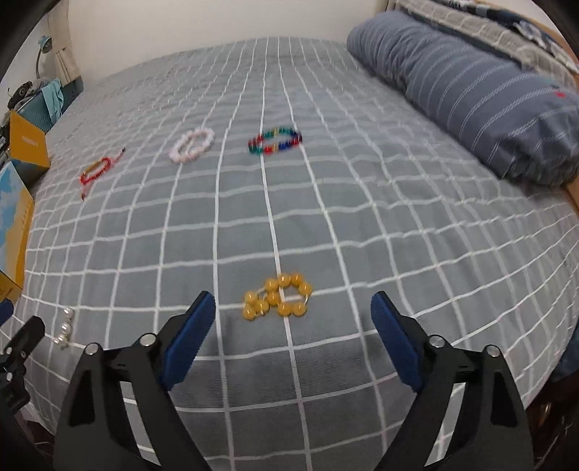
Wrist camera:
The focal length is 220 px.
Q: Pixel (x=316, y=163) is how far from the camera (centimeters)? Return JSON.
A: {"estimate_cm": 24.2}
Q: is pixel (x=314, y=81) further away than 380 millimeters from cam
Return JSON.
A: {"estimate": true}
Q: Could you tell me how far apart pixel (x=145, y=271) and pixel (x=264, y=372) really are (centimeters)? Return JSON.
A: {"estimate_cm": 12.6}
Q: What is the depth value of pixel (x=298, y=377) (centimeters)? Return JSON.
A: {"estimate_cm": 12.1}
